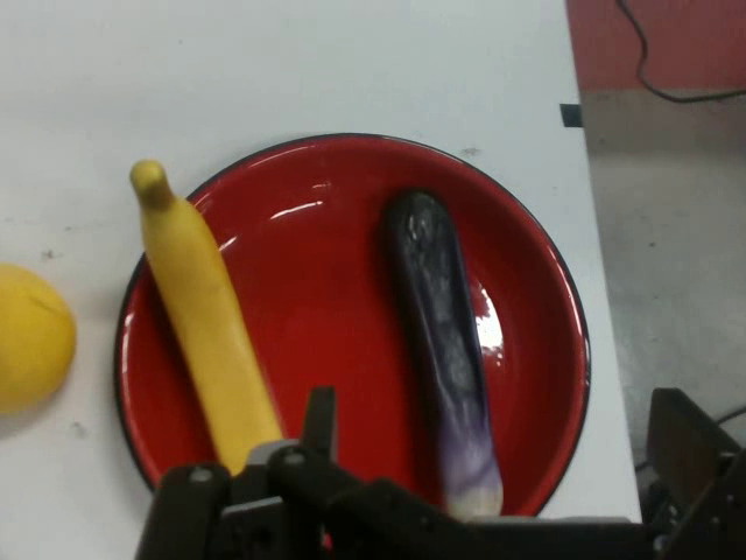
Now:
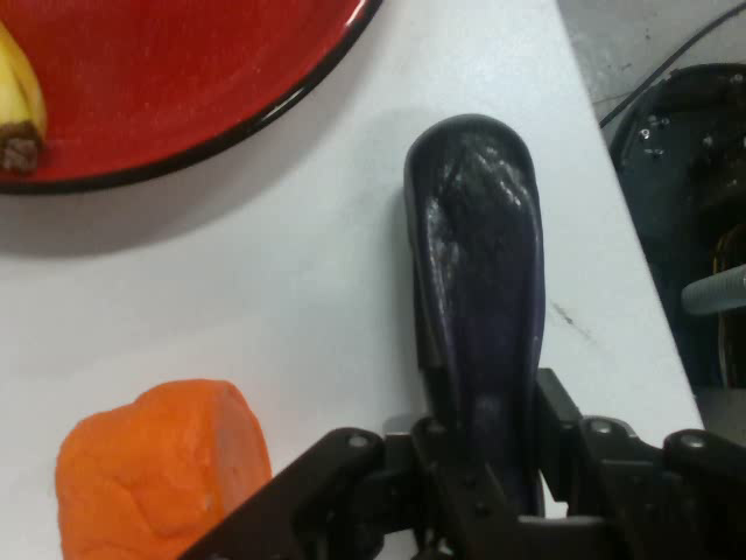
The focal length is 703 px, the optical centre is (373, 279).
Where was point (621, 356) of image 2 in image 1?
out of view
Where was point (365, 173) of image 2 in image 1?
out of view
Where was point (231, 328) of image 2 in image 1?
out of view
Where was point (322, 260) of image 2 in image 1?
out of view
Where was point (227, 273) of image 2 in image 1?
out of view
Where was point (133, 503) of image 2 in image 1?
out of view
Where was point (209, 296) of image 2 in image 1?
out of view
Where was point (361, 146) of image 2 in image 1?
out of view
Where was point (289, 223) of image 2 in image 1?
out of view
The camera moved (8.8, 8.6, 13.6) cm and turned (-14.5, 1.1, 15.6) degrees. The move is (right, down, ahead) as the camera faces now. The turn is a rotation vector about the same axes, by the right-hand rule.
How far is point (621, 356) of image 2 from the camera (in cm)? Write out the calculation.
Same point in image 1: out of view, so can't triangulate
Depth ≈ 23.7 cm
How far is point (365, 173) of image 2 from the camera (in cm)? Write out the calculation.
Same point in image 1: out of view, so can't triangulate
Depth ≈ 24.7 cm
